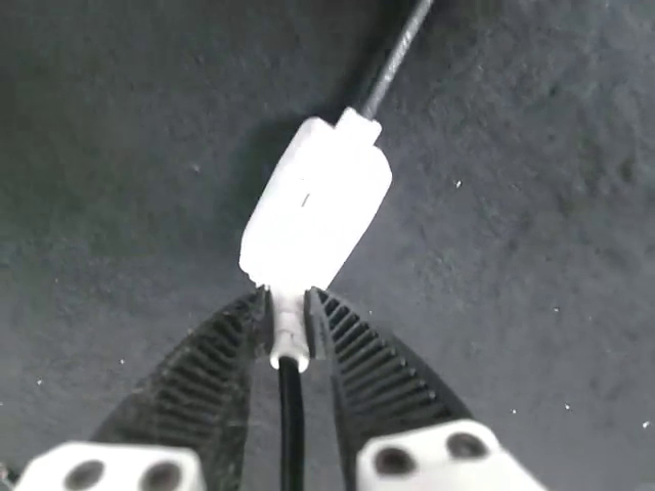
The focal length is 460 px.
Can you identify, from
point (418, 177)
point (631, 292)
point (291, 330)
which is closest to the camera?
point (291, 330)

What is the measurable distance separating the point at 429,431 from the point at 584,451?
188mm

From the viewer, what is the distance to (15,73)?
0.130 metres

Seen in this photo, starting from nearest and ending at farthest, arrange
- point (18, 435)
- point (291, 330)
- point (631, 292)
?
point (291, 330)
point (631, 292)
point (18, 435)

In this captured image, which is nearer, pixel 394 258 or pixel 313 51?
pixel 313 51

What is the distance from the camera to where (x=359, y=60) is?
0.132m

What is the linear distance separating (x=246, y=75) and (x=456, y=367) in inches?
5.44

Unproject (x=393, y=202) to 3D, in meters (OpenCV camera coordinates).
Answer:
(0.024, -0.012, 0.153)

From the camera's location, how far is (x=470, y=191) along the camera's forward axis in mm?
152

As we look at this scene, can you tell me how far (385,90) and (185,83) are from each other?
57 mm

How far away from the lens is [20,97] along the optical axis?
0.438 feet

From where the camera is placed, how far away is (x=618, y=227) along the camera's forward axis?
0.527 feet

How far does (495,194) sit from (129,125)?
11.7 centimetres

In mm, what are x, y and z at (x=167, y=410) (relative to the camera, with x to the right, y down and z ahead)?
(-28, 31, 85)

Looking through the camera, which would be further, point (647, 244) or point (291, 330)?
point (647, 244)

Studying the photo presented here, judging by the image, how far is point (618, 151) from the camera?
0.483 ft

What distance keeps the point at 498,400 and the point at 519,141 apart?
0.378ft

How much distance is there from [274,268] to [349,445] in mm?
67

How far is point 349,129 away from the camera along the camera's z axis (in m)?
0.136

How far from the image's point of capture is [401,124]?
141mm

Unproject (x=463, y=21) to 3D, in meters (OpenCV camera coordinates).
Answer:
(0.039, -0.060, 0.128)

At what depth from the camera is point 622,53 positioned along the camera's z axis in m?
0.133

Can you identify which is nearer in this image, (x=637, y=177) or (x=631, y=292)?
(x=637, y=177)
